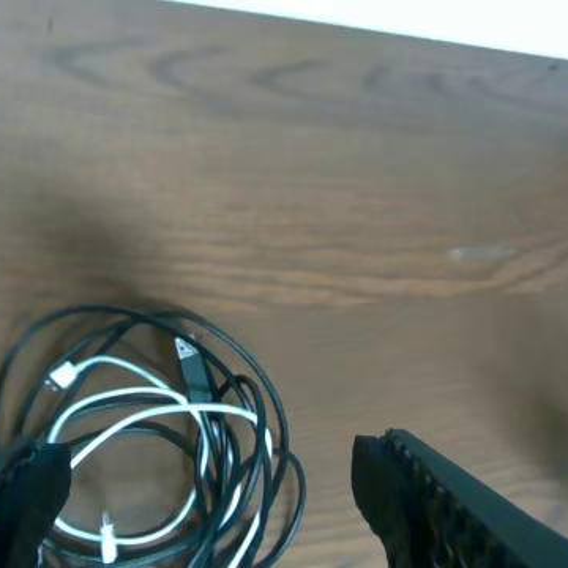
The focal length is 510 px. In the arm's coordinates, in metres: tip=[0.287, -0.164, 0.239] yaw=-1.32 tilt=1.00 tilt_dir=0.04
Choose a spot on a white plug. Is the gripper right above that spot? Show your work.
White plug: pixel (106, 538)
Where the gripper would land: (79, 535)
Offset right in the image ≈ 0.015 m
Offset up in the image ≈ -0.002 m
Image right, in the arm's axes = (cos(yaw), sin(yaw)) = (cos(-1.32), sin(-1.32)) = (0.248, -0.969)
Image up, in the arm's axes = (-sin(yaw), cos(yaw)) = (0.969, 0.248)
Move = offset right × image right + offset up × image up = 0.015 × (0.248, -0.969) + (-0.002) × (0.969, 0.248) = (0.002, -0.015) m
Goal = tip + move = (0.287, -0.164) + (0.002, -0.015) = (0.289, -0.179) m
Length of the move = √(0.002² + (-0.015)²) = 0.015 m
Lined up (within 0.02 m)? 0.015 < 0.02, so yes
